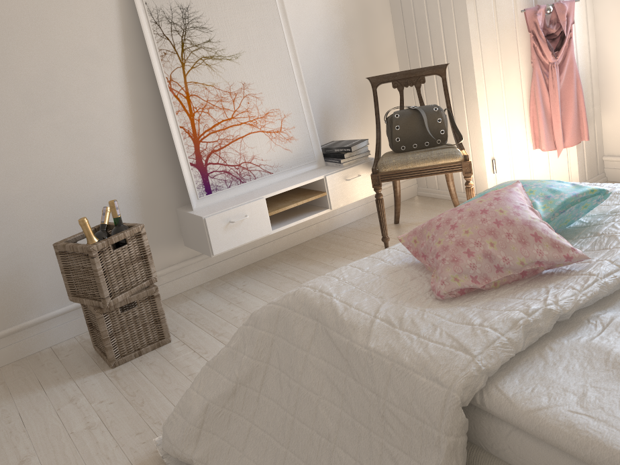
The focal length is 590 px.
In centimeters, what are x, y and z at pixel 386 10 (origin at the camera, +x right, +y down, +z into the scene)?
(49, -143, 371)

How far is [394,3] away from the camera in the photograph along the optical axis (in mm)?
3684

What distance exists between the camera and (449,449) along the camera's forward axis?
3.63 feet

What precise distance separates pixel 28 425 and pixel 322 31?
2.52m

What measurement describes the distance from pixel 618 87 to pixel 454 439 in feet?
9.88

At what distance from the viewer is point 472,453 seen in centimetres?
120

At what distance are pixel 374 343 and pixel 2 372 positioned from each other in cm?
205

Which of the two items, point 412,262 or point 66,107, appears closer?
point 412,262

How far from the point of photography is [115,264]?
8.05 ft

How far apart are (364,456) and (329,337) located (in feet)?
0.93

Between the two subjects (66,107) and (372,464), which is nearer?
(372,464)

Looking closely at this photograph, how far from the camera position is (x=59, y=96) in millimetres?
2676

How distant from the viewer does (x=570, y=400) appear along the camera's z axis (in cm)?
106

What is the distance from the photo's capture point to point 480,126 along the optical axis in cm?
348

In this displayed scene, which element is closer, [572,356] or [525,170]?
[572,356]

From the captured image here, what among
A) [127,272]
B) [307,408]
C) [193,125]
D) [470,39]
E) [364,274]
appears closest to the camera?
[307,408]

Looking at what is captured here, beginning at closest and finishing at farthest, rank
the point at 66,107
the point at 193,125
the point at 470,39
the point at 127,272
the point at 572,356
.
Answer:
the point at 572,356 < the point at 127,272 < the point at 66,107 < the point at 193,125 < the point at 470,39

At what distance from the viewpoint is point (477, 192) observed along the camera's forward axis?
3679 mm

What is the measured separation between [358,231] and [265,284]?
2.61ft

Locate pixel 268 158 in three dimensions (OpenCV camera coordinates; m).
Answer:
(-0.23, -0.41, 3.21)

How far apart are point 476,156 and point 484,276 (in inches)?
90.8

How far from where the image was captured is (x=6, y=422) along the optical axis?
2268 millimetres

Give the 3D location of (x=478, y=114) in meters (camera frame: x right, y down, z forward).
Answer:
(0.99, -0.70, 3.46)
